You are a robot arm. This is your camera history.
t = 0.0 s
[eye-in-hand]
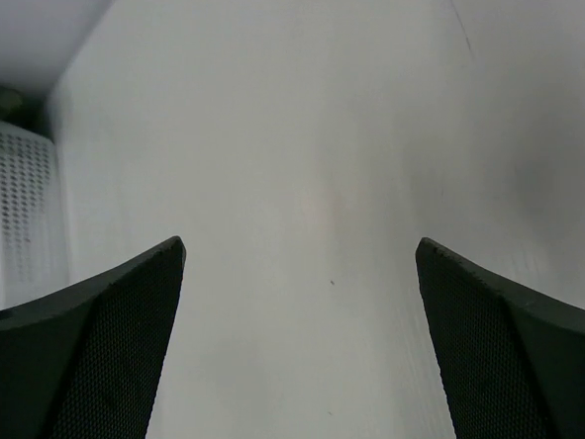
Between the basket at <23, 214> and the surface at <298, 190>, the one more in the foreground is the surface at <298, 190>.
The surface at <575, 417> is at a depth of 2.4 in.
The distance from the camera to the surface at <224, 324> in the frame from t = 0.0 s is 16.0 in.
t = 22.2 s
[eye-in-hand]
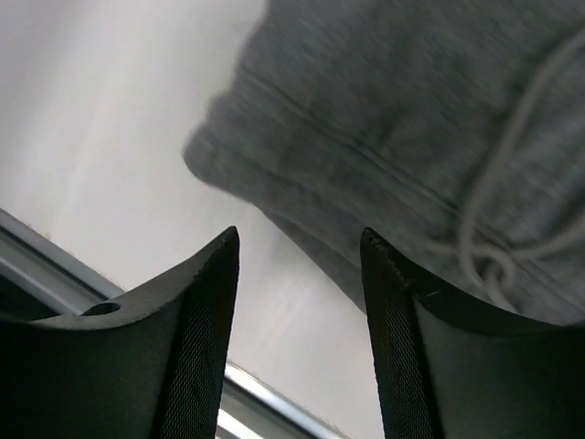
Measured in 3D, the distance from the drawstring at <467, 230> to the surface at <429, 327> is 5.7 in.
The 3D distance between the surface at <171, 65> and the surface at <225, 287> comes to 6.3 in.
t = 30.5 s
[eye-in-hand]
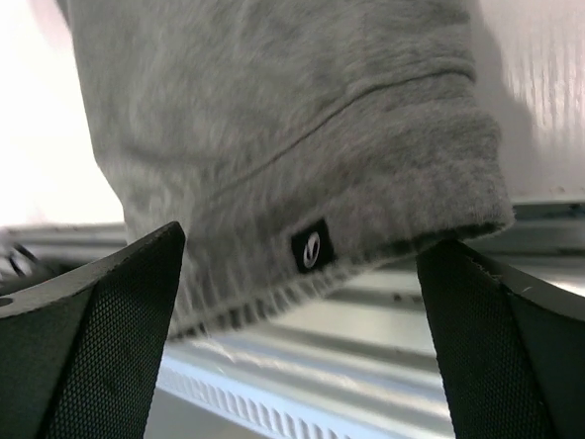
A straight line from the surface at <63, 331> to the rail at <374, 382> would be 6.0 in long.
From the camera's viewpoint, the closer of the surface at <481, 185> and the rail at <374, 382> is the surface at <481, 185>.
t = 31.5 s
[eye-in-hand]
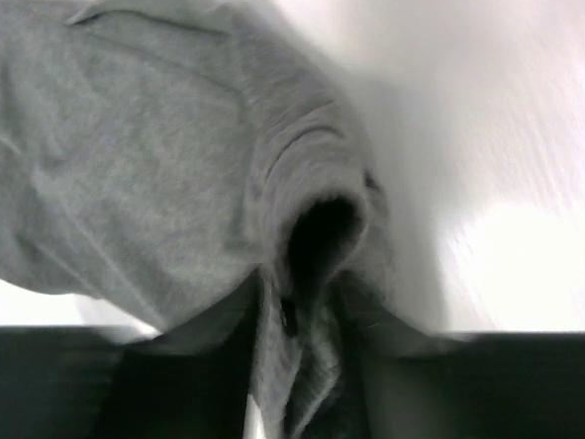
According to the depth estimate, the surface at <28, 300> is 17.6 in from the camera.
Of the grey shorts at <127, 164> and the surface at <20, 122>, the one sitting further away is the surface at <20, 122>.
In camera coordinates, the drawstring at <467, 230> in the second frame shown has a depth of 8.1 in.
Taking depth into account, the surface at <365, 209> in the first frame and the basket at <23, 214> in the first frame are 23.8 in apart.
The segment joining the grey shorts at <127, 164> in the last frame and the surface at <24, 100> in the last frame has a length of 5.2 in.
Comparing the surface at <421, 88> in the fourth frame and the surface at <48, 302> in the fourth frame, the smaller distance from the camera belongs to the surface at <421, 88> in the fourth frame.
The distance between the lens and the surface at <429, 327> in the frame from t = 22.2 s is 3.0 in.
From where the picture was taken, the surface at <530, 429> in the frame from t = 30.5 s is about 3.0 in away.
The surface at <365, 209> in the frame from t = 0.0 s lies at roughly 12.1 in from the camera.
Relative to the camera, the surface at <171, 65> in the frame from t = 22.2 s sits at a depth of 9.1 in.
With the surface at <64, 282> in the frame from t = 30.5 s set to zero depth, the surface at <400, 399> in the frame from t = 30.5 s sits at 3.5 in.
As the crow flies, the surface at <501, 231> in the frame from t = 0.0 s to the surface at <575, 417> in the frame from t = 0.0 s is 7.8 in.
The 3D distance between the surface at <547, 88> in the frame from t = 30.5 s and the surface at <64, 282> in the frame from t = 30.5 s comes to 6.2 in.
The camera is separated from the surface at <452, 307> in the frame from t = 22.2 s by 3.1 in.
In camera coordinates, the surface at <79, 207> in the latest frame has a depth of 12.2 in.
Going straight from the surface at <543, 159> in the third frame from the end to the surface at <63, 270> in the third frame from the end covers 11.4 in.
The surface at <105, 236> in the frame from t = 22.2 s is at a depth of 9.5 in.
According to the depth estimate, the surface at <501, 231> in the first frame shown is 9.4 in from the camera.
